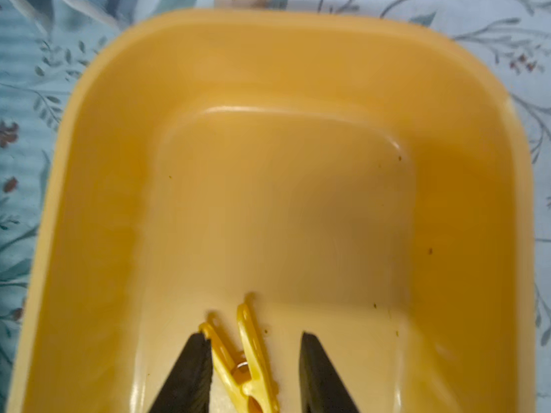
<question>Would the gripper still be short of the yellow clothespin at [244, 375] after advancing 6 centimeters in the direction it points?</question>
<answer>no</answer>
